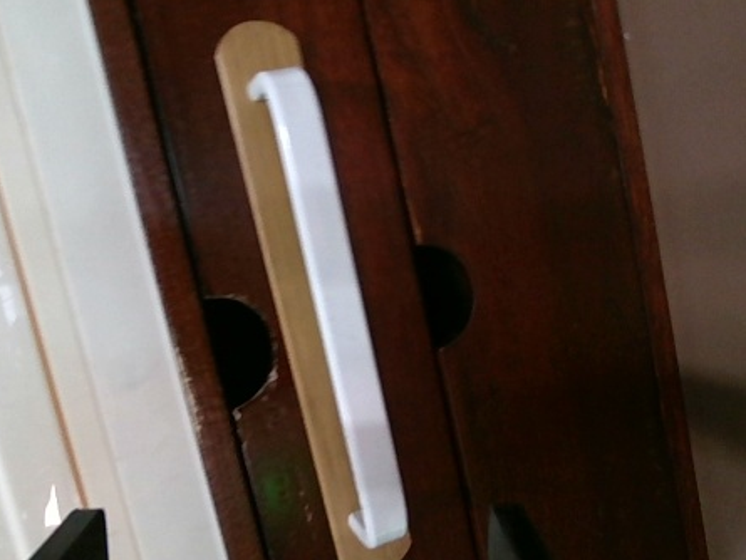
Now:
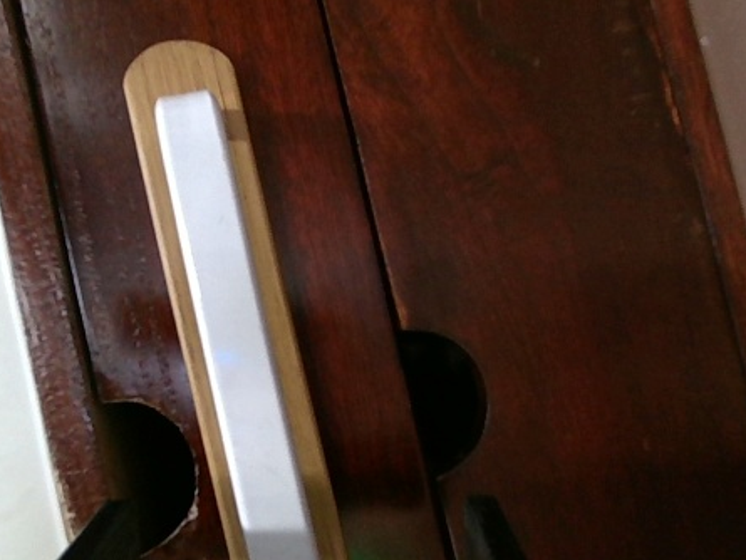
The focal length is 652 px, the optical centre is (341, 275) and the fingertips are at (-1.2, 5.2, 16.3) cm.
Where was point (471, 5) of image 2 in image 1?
[468, 1]
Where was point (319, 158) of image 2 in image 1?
[359, 116]
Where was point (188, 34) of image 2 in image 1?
[262, 15]
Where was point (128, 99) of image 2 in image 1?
[220, 66]
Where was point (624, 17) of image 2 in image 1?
[573, 15]
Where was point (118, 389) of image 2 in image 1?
[217, 288]
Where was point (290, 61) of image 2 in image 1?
[338, 39]
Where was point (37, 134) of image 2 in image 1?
[148, 91]
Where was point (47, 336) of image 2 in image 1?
[165, 249]
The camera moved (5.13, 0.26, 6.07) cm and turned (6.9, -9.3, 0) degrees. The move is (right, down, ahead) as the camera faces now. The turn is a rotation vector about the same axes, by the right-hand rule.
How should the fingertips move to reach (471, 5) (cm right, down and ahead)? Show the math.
Match in image 1: (468, 1)
Lens distortion: small
Without the rotation = (468, 1) rotated by (-6.9, 9.3, 0) degrees = (574, 79)
Shift in x = 574 - 471 = 103 px
Pixels from centre = 574 - 341 = 233 px
Depth = (focal length * move right - pixels from centre * move ahead) / shift = (652 * 5.13 - 233 * 6.07) / 103 = (3344.76 - 1414.31) / 103 = 1930.45 / 103 = 18.7 cm
Right of the camera = (x - centre x) * depth / focal length = (471 - 341) * 18.7 / 652 = 3.7 cm
Down from the camera = (y - centre y) * depth / focal length = (5 - 275) * 18.7 / 652 = -7.7 cm
Offset = (right, down, depth) - fingertips = (3.7, -7.7, 18.7) - (-1.2, 5.2, 16.3) = (4.9, -12.9, 2.4) cm
Between the fingers? no
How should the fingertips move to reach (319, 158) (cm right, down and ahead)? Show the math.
Match in image 1: (359, 116)
Lens distortion: small
Without the rotation = (359, 116) rotated by (-6.9, 9.3, 0) degrees = (465, 195)
Shift in x = 465 - 319 = 146 px
Pixels from centre = 465 - 341 = 124 px
Depth = (focal length * move right - pixels from centre * move ahead) / shift = (652 * 5.13 - 124 * 6.07) / 146 = (3344.76 - 752.68) / 146 = 2592.08 / 146 = 17.8 cm
Right of the camera = (x - centre x) * depth / focal length = (319 - 341) * 17.8 / 652 = -0.6 cm
Down from the camera = (y - centre y) * depth / focal length = (158 - 275) * 17.8 / 652 = -3.2 cm
Offset = (right, down, depth) - fingertips = (-0.6, -3.2, 17.8) - (-1.2, 5.2, 16.3) = (0.6, -8.4, 1.5) cm
Between the fingers? no
